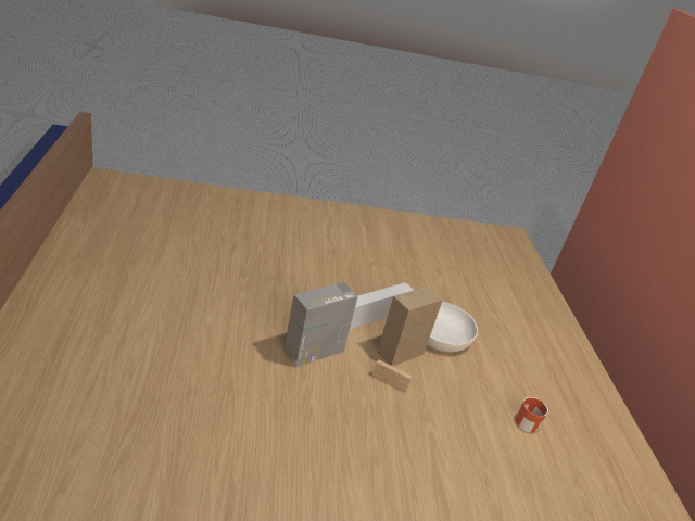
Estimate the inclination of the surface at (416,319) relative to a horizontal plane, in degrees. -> 90°.
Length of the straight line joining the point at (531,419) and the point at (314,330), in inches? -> 12.7 in.
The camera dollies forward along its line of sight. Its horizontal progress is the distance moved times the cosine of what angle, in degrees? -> 33°.
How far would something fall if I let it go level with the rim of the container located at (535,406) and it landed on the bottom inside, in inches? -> 1.2 in.
